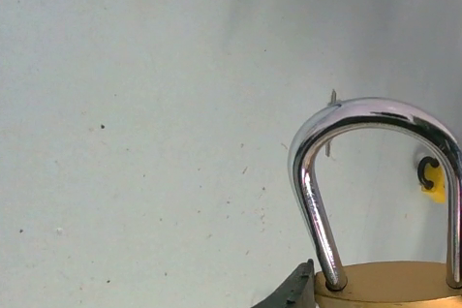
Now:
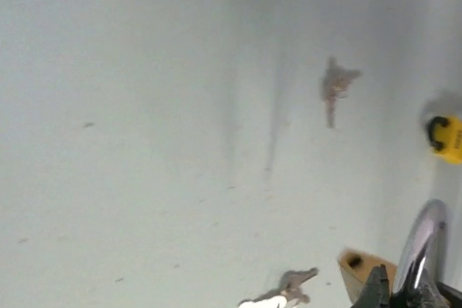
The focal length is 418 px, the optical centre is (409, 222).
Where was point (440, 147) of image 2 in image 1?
[429, 186]
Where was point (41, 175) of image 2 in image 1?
[51, 168]
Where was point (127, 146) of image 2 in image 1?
[136, 150]
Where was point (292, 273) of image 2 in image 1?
hidden
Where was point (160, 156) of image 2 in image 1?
[165, 163]
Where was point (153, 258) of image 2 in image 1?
[145, 262]
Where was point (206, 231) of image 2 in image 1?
[200, 242]
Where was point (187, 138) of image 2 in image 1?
[193, 149]
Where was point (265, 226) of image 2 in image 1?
[257, 244]
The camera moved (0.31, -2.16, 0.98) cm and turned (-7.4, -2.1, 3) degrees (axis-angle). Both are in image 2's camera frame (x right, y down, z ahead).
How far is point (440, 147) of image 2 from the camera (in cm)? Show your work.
Same point in image 1: (429, 186)
Lens distortion: small
Corrected for the turn = (429, 186) rotated by (7.4, 2.1, -3) degrees = (442, 129)
Parallax in y = 129 − 147 = -18 px
Pixels from centre = 129 − 222 = -93 px
Depth = (focal length × move down − pixels from centre × move ahead) / parallax = (418 × (-2.16) − (-93) × 0.98) / (-18) = (-902.88 − (-91.14)) / (-18) = -811.74 / (-18) = 45.1 cm
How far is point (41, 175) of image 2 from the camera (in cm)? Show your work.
Same point in image 1: (51, 168)
Lens distortion: too large to triangulate
Depth by eye ≈ 19.2 cm
